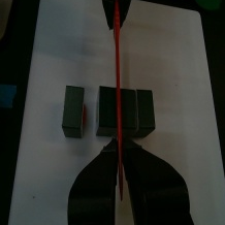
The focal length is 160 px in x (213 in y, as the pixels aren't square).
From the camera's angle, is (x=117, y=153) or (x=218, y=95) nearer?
(x=117, y=153)

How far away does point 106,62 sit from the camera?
22.7 centimetres

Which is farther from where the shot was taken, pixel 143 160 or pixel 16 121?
pixel 16 121

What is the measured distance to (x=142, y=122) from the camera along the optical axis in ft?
0.564

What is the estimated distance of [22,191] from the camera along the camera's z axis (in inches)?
6.70

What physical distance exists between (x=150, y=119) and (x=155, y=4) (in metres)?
0.176

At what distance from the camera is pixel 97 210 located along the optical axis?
69 millimetres

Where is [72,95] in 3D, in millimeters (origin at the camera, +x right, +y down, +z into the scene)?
(-41, -13, 168)

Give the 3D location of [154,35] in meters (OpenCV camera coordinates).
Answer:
(0.066, -0.091, 0.252)

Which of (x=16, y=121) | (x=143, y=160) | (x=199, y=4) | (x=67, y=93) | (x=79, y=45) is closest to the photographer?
(x=143, y=160)

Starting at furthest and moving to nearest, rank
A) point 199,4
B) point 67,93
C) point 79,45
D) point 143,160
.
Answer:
point 199,4
point 79,45
point 67,93
point 143,160

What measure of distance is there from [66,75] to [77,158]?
8.4 cm

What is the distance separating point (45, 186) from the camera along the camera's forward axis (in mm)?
174

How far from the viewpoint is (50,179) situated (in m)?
0.176

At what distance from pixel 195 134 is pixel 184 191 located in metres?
0.164

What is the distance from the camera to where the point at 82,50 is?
228 mm

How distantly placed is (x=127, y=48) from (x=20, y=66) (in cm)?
14.9

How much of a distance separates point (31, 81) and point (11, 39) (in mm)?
59

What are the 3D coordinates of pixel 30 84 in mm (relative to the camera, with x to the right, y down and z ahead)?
(-105, -27, 205)

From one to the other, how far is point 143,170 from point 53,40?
20.1 cm

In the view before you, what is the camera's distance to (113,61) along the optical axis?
0.229 meters

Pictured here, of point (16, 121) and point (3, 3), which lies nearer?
point (16, 121)

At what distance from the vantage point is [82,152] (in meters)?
0.189
